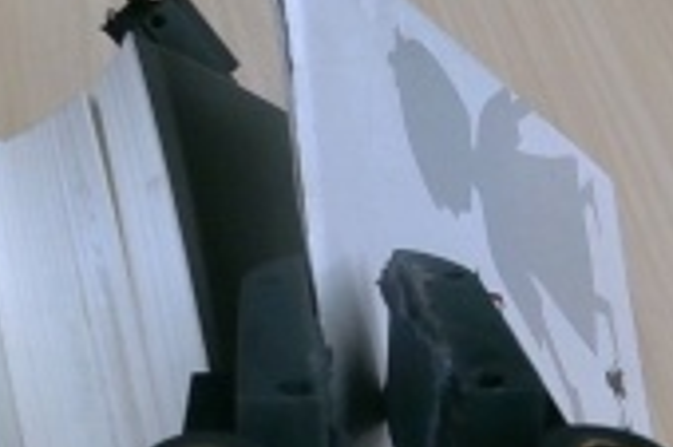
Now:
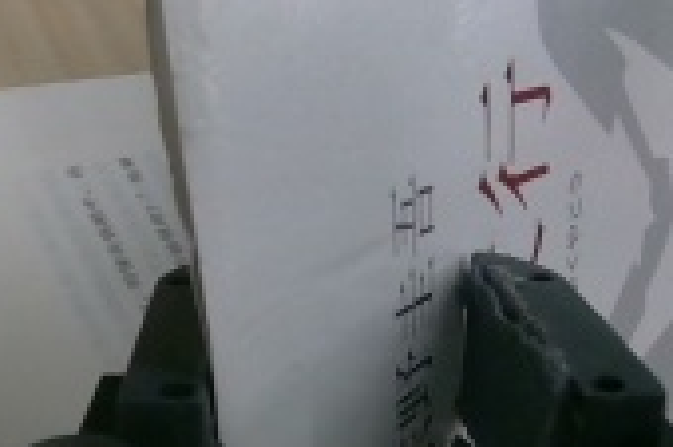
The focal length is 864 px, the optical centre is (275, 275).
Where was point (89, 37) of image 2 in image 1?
hidden
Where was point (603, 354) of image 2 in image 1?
on the gripper
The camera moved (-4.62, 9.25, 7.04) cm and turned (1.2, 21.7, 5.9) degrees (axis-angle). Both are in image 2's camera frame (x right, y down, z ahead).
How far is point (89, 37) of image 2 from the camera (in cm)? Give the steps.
In image 1: hidden, so can't triangulate
Depth ≈ 22.8 cm
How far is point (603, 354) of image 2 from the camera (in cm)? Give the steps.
In image 1: it moves with the camera, so can't triangulate
Depth ≈ 8.0 cm
